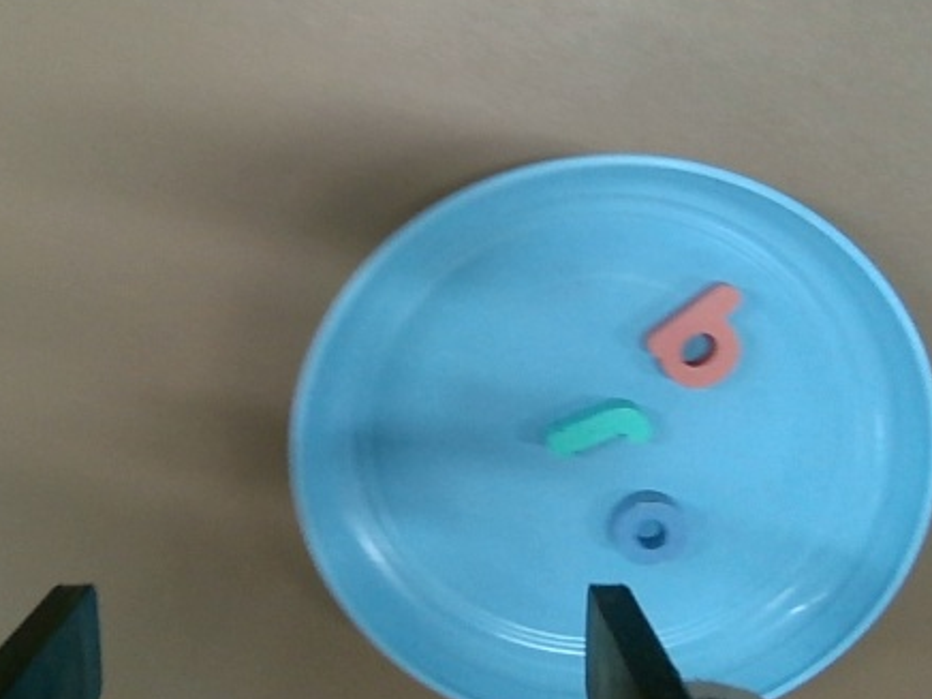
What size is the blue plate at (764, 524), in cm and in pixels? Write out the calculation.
True size ≈ 19.5 cm
Edges: (296, 501), (931, 375)
Apparent size = sqrt((931 - 296)^2 + (501 - 375)^2) = 647 px
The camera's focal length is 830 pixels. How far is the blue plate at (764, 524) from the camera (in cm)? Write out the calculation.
Depth = focal length * true size / apparent size = 830 * 19.5 / 647 = 25.0 cm
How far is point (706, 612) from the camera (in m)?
0.285
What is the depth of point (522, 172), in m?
0.240
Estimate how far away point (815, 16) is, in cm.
24.3
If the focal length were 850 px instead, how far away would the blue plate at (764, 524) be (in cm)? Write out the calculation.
Depth = focal length * true size / apparent size = 850 * 19.5 / 647 = 25.6 cm
